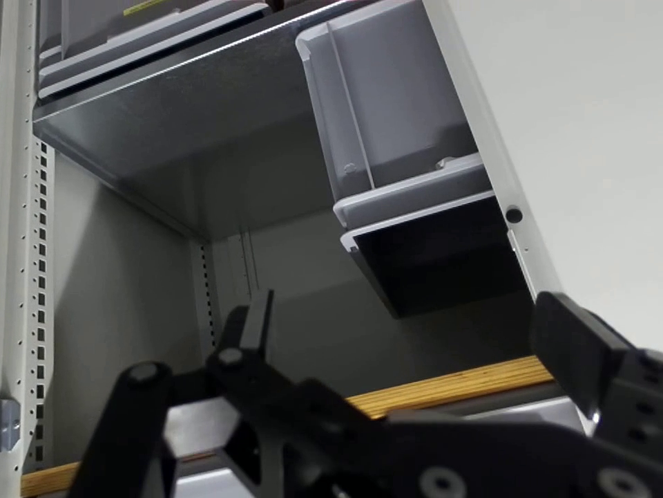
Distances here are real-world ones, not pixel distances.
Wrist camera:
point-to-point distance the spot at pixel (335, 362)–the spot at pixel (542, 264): 28 inches
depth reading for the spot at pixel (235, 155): 35 inches
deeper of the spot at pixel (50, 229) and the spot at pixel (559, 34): the spot at pixel (50, 229)
